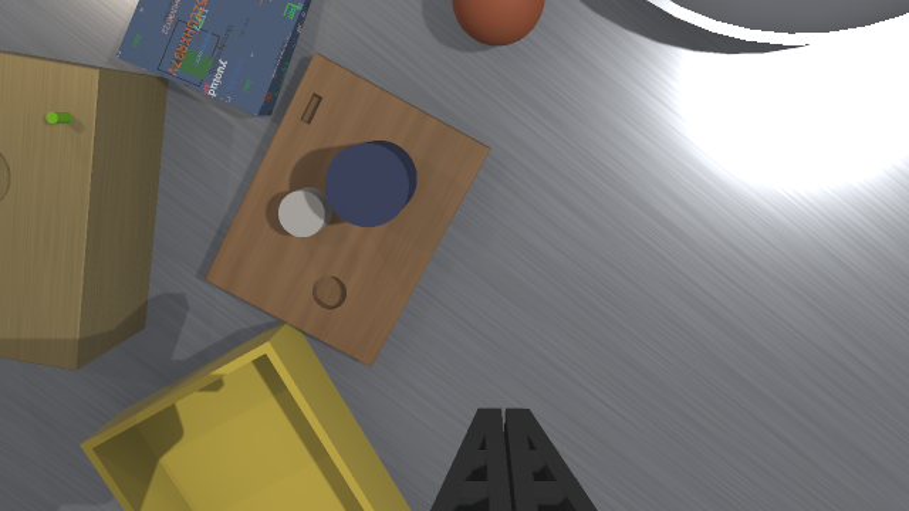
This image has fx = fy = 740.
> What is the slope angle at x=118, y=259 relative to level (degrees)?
90
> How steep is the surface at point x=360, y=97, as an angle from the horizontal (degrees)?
0
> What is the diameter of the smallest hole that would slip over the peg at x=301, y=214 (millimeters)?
21
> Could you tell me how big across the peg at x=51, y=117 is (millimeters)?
4
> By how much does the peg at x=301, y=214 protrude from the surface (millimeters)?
16
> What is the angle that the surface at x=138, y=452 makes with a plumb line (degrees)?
0
